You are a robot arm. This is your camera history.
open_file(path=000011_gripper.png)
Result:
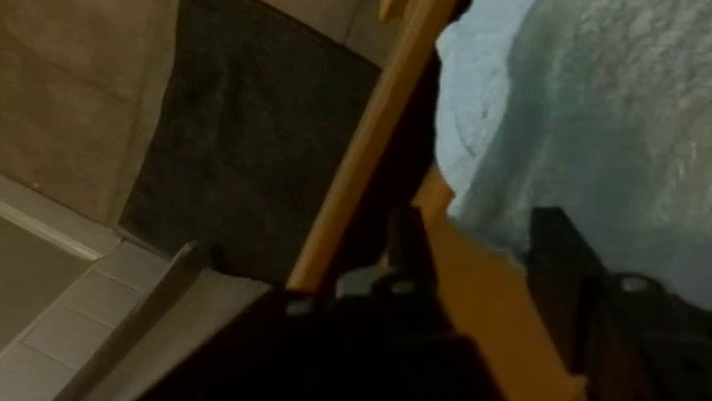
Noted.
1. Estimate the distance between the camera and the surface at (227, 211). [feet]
4.8
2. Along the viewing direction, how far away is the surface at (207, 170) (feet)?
4.7
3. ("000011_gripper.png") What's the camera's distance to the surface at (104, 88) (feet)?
4.6
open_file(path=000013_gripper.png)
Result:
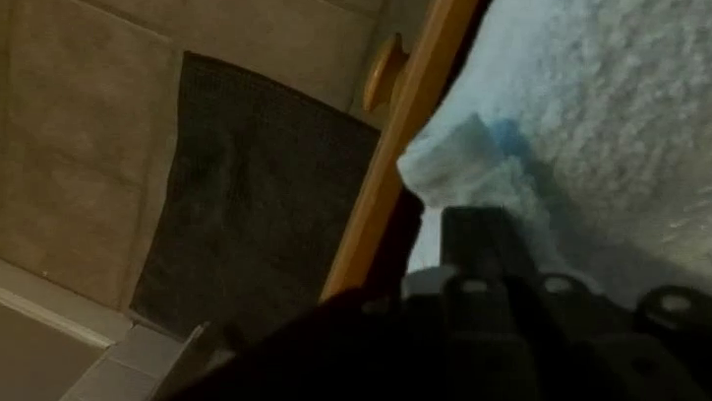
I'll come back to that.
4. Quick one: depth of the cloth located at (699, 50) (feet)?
0.5
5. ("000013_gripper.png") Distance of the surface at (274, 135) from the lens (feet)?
4.1
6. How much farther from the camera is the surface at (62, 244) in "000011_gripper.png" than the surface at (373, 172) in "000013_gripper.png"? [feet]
3.8
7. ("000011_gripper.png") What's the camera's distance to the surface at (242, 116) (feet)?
4.4
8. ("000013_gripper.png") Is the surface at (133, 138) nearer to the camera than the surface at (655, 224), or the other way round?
surface at (655, 224)
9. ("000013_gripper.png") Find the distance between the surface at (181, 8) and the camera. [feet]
3.9
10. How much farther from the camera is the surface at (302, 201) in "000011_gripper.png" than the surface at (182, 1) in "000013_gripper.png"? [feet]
0.6
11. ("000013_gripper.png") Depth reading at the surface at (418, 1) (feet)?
3.5
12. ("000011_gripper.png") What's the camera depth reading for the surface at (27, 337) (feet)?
4.2
